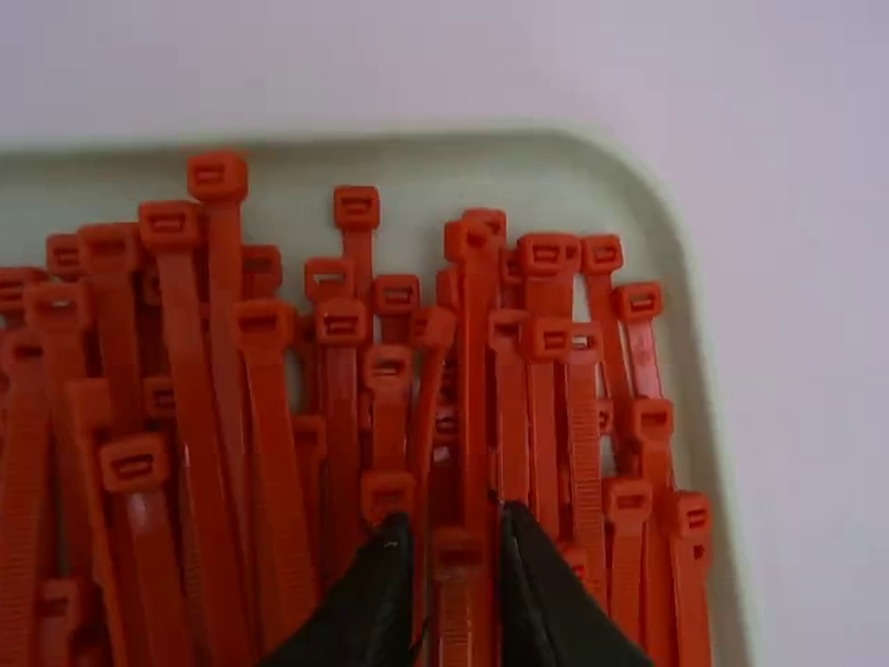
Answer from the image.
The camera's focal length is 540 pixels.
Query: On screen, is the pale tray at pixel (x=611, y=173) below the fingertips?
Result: No
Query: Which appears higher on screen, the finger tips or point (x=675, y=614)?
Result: The finger tips
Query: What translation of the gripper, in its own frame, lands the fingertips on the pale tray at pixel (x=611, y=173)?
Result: Right: 3.4 cm, up: 5.3 cm, forward: 5.5 cm
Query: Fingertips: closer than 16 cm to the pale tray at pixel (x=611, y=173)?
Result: Yes
